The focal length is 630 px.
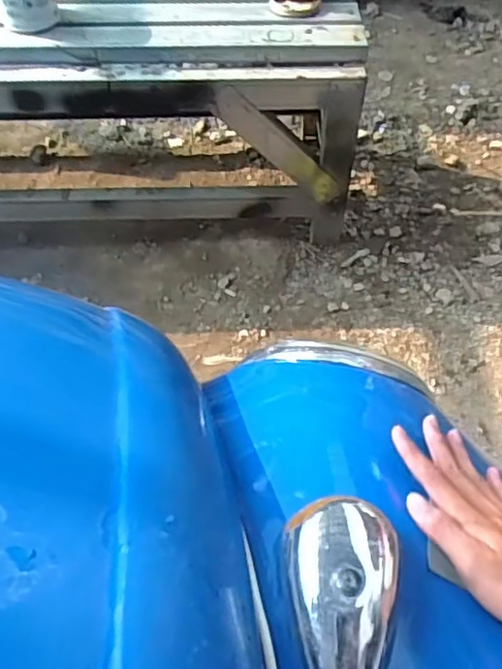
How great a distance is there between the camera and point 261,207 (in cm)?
142.0

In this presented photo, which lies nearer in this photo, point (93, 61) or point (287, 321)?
point (93, 61)

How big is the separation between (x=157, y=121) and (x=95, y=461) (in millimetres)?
1473

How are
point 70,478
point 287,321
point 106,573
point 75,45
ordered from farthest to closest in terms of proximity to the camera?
point 287,321, point 75,45, point 70,478, point 106,573

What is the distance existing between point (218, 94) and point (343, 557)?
3.165 feet

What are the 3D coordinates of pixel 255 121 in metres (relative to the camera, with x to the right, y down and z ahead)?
(0.008, -0.415, 1.204)

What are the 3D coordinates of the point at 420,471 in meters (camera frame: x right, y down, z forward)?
(0.127, 0.103, 0.477)

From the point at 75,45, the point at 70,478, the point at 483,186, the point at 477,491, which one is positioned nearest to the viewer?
the point at 70,478

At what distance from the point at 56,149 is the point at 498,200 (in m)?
1.189

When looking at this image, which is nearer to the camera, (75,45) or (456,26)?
(75,45)

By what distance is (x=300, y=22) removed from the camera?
3.803 ft

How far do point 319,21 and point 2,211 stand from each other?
2.554ft

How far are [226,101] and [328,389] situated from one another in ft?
2.420

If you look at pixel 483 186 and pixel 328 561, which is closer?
pixel 328 561

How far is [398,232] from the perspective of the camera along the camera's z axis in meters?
1.560

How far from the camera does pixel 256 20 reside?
1.158 metres

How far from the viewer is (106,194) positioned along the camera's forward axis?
1.372 metres

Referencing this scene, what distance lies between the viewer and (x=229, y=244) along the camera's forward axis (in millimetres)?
1510

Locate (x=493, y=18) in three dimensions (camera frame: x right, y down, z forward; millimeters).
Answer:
(817, -1062, 2044)

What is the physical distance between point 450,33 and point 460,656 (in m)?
2.071

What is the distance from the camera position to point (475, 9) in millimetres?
2059

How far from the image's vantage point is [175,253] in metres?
1.507

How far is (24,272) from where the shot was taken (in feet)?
4.820
